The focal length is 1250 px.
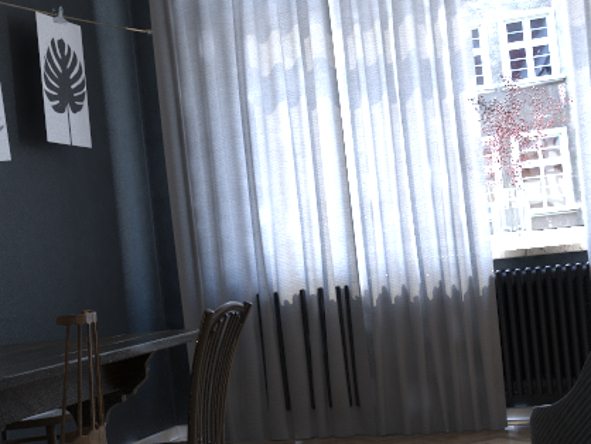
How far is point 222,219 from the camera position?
6341 millimetres

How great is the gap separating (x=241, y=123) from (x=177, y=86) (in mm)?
381

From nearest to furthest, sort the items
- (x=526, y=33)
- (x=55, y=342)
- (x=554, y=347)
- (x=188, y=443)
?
1. (x=188, y=443)
2. (x=55, y=342)
3. (x=554, y=347)
4. (x=526, y=33)

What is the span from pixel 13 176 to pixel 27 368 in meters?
2.44

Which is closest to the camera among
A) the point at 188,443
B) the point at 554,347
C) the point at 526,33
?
the point at 188,443

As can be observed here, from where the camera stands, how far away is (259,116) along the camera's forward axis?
20.6ft

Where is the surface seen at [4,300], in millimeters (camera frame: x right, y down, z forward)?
(-1211, 327, 5186)

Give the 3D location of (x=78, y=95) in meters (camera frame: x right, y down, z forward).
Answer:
(-1.00, -0.58, 5.77)

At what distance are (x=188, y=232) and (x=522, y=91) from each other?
5.89 ft

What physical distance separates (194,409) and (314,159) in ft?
9.26

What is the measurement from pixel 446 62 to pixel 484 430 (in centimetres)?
174

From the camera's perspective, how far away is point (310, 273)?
6.16 meters

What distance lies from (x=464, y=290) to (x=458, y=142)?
0.69 metres

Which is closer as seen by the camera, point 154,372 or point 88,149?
point 88,149

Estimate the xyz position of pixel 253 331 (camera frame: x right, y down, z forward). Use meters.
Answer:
(-0.21, 0.55, 6.26)

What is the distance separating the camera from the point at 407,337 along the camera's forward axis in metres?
6.01

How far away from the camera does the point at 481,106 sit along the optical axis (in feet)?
20.6

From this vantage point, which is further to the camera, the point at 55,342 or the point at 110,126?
the point at 110,126

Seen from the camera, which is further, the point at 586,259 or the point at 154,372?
the point at 154,372

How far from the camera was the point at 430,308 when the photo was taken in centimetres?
592

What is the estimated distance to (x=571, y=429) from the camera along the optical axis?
2438 millimetres

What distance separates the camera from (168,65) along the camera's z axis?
6389 mm

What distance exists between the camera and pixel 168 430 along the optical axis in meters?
6.47
